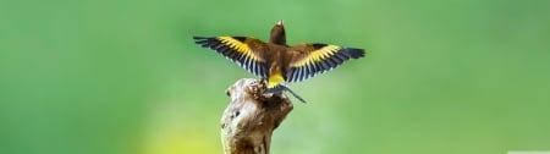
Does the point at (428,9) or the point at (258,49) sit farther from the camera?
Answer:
The point at (428,9)
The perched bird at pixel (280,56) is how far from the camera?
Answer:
Approx. 1.53 m
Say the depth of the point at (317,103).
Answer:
Approx. 1.76 m
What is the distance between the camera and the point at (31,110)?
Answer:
Approx. 1.74 m
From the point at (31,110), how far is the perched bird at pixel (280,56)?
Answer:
Approx. 0.43 m
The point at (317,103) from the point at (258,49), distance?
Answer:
Approx. 0.26 m
